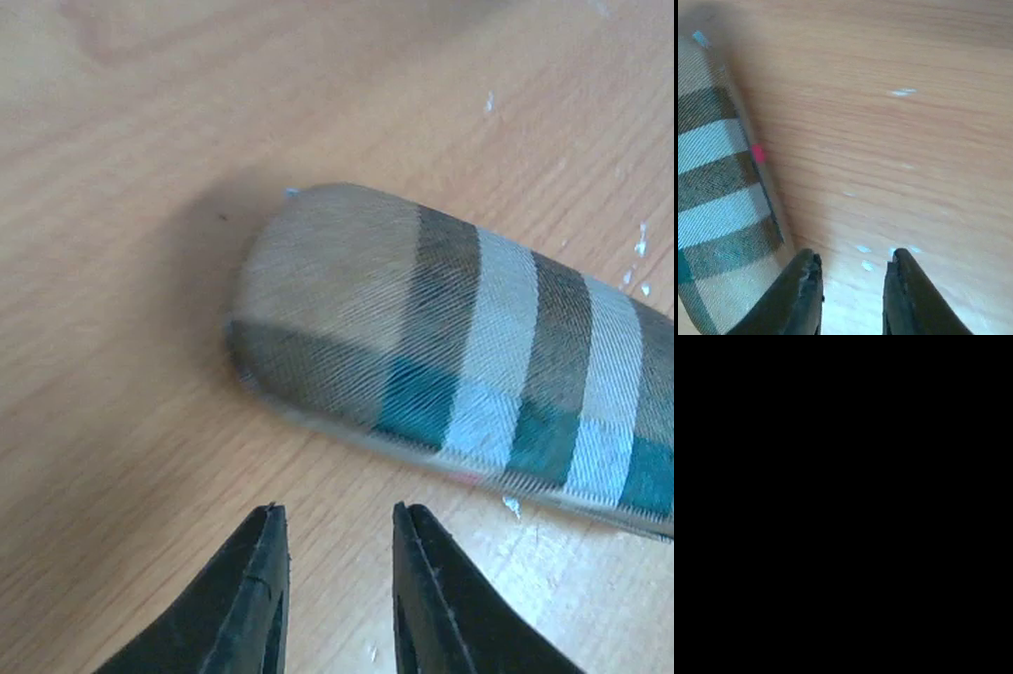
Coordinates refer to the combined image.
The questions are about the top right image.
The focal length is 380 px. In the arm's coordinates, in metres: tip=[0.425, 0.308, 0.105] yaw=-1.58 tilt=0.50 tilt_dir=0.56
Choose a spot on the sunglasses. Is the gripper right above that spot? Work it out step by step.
Sunglasses: pixel (701, 179)
Spot straight below the gripper: (910, 186)
Offset right in the picture: about -0.089 m
Offset up in the picture: about 0.006 m
Picture right, in the arm's axes = (cos(yaw), sin(yaw)) = (cos(-1.58), sin(-1.58)) = (-0.009, -1.000)
Picture up, in the arm's axes = (-sin(yaw), cos(yaw)) = (1.000, -0.009)
Move = offset right * picture right + offset up * picture up = -0.089 * (-0.009, -1.000) + 0.006 * (1.000, -0.009) = (0.007, 0.089) m
New position = tip + move = (0.425, 0.308) + (0.007, 0.089) = (0.432, 0.397) m
Distance to move = sqrt(0.007^2 + 0.089^2) = 0.089 m
Lined up (within 0.02 m)? 0.089 >= 0.02, so no
